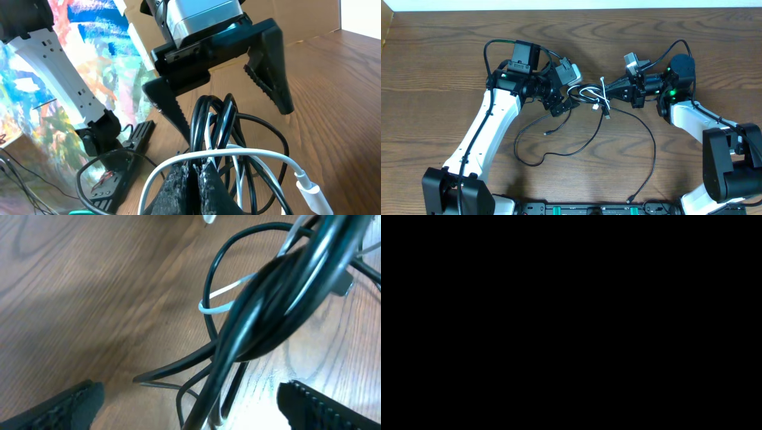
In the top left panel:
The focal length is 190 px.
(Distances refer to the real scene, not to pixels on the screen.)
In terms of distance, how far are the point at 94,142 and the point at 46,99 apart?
100.7cm

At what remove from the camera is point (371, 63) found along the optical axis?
493 mm

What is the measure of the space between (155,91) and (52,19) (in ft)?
1.105

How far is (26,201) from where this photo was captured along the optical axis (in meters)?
1.386

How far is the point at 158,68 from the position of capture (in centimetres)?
17.9

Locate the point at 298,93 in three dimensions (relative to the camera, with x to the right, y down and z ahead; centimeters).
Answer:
(28.8, -3.4, 50.4)

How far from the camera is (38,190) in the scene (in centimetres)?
151.8

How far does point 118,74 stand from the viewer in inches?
40.02

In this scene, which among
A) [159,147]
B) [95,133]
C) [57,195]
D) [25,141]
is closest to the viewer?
[95,133]

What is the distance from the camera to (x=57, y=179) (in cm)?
152.2

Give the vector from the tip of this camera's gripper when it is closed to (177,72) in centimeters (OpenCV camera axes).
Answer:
(-1.1, -6.9, 10.0)

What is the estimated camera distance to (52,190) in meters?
1.520

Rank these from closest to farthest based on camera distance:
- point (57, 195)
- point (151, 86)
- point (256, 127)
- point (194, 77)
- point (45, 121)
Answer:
point (151, 86) < point (194, 77) < point (256, 127) < point (45, 121) < point (57, 195)

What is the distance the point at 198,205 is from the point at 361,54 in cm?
71.5

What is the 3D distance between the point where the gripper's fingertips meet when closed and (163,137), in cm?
49.2

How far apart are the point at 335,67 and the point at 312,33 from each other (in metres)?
0.319

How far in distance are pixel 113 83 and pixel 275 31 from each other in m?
1.000

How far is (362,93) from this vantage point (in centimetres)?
41.4

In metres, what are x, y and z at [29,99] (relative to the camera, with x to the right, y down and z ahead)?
(-0.981, -0.046, 1.178)

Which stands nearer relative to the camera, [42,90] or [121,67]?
[121,67]

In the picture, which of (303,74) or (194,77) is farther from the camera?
(303,74)

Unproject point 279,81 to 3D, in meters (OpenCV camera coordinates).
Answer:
(0.085, -0.024, 0.181)

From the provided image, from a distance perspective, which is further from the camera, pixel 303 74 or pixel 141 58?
pixel 141 58

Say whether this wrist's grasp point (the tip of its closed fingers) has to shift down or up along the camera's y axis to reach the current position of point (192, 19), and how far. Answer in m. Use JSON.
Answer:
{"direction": "up", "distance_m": 0.092}

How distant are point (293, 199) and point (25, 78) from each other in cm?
141.4

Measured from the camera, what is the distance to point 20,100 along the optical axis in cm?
119.0

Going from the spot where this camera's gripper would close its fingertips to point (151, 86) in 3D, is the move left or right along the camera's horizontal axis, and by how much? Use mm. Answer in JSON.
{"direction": "left", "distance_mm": 31}
